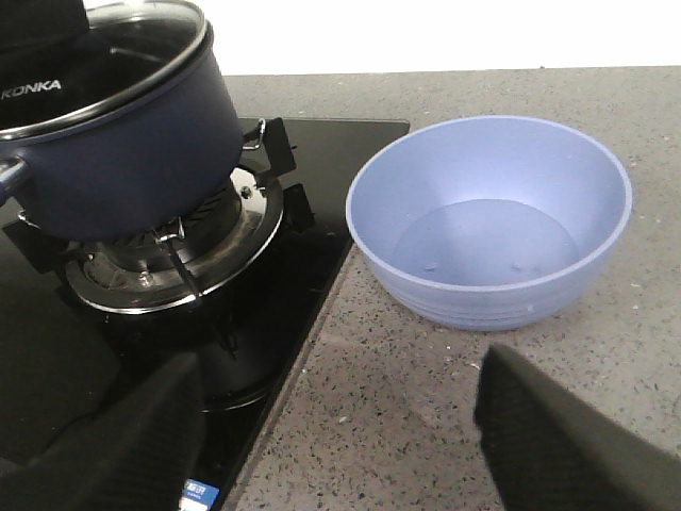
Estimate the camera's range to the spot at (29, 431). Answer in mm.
about 315 mm
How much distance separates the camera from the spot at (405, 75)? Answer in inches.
about 21.7 in
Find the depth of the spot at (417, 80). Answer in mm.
about 539 mm
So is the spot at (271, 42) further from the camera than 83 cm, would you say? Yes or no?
no
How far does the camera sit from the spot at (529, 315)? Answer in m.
about 0.254 m
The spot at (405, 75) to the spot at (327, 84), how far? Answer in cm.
about 8.6 cm
